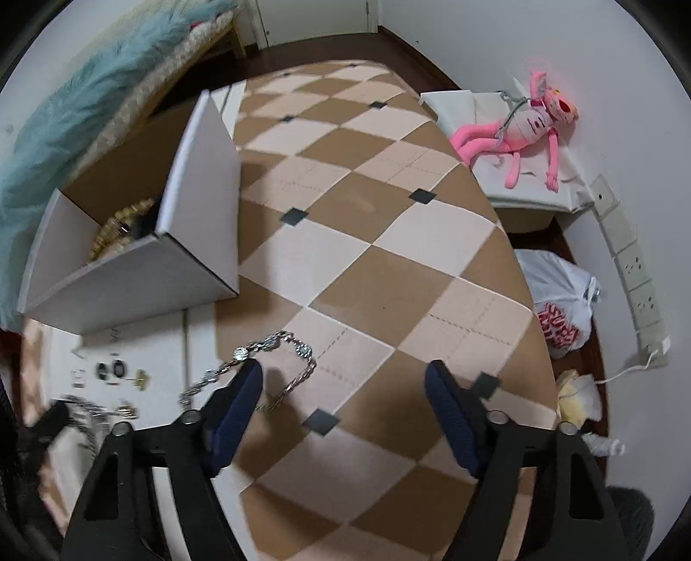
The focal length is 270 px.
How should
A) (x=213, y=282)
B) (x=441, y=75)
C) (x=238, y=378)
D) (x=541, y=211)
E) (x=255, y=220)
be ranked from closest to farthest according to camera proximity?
(x=238, y=378) < (x=213, y=282) < (x=255, y=220) < (x=541, y=211) < (x=441, y=75)

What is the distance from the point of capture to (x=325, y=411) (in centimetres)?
12.0

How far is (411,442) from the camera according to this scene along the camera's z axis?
111 millimetres

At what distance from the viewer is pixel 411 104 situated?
0.646 ft

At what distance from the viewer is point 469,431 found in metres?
0.07

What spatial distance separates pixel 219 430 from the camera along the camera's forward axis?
0.07m

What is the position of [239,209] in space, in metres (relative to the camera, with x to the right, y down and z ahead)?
(-0.071, -0.057, 0.165)

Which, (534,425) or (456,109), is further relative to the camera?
(456,109)

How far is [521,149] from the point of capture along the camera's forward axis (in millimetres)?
490

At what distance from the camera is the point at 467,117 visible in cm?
53.0

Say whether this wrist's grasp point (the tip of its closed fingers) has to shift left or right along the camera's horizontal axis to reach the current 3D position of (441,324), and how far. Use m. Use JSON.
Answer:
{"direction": "right", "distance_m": 0.049}

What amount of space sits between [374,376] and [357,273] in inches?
2.15

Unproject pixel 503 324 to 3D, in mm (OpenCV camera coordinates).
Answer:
(85, 16, 123)

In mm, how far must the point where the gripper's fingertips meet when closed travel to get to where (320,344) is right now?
17

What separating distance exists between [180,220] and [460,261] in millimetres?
140

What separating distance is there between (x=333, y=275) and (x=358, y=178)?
73mm

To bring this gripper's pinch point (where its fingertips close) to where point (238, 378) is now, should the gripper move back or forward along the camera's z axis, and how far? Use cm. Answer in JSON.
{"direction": "back", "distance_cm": 3.9}

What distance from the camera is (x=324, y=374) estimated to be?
0.13 metres

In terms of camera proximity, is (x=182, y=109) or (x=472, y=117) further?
(x=472, y=117)

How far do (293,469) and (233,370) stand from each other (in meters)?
0.06

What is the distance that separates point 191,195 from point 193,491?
0.11 metres

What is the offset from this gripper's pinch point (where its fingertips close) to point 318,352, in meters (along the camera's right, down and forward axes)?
(-0.014, -0.007, 0.001)

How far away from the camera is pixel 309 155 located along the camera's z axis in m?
0.18

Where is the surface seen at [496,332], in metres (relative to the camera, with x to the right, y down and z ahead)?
(0.080, 0.020, 0.122)

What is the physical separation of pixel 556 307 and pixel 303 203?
49.6cm

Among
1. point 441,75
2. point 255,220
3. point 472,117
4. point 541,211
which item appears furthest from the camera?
point 441,75

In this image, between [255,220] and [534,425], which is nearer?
[534,425]
